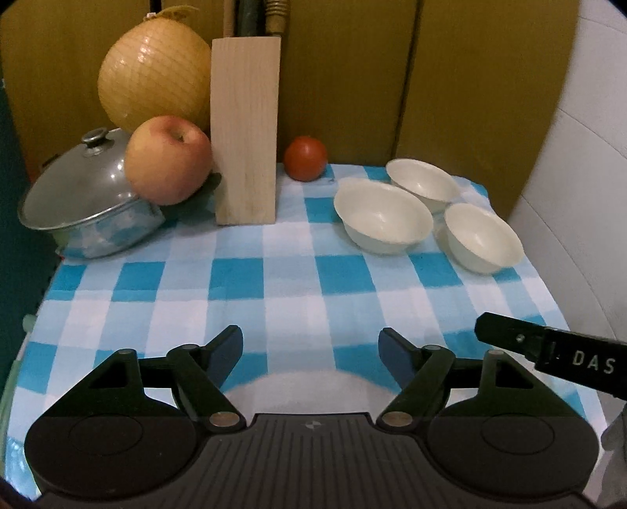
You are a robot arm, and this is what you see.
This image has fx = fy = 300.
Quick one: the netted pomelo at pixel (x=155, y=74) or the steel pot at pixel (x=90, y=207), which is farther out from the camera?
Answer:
The steel pot
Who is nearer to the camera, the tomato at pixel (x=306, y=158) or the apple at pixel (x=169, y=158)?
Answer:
The apple
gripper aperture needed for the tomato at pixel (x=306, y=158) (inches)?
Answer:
2.5in
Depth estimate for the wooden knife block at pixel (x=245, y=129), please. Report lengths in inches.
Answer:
10.9in
